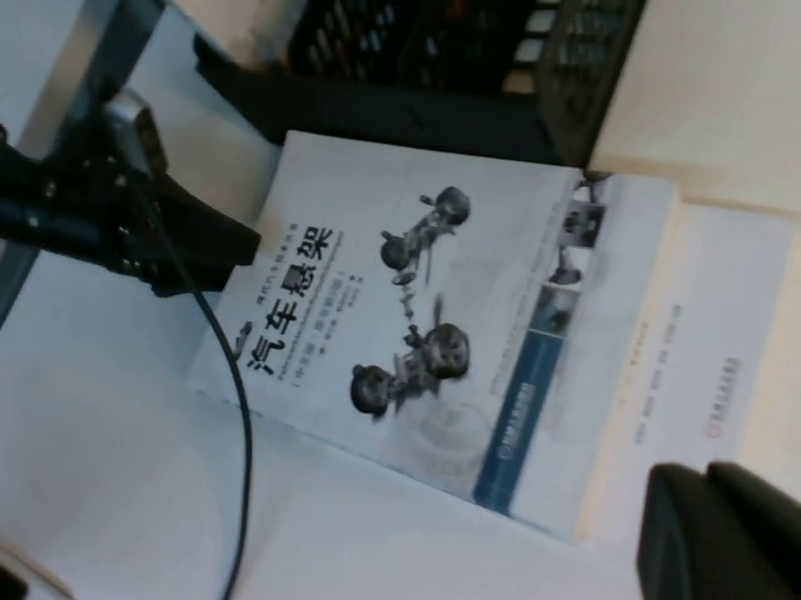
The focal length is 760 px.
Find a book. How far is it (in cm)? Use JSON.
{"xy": [434, 313], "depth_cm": 44.1}
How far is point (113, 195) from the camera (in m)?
0.421
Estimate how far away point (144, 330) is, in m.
0.574
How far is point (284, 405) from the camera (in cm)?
46.8
